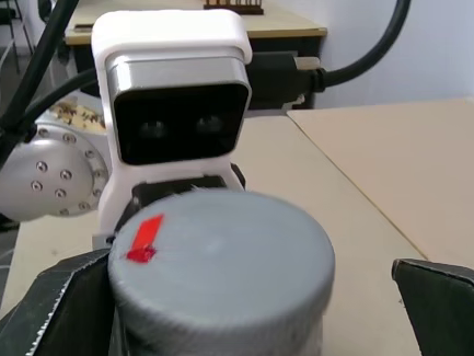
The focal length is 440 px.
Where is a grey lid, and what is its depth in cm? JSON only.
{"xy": [237, 279], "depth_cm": 8.0}
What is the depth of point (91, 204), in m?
0.247
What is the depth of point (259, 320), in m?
0.073
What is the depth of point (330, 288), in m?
0.084
